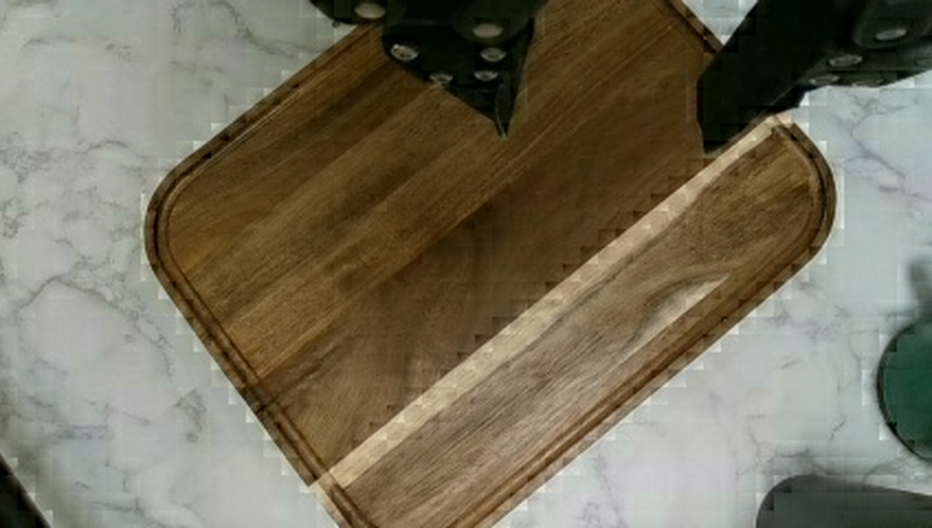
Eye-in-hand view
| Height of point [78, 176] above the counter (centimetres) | 0.0 |
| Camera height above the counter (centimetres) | 44.8 |
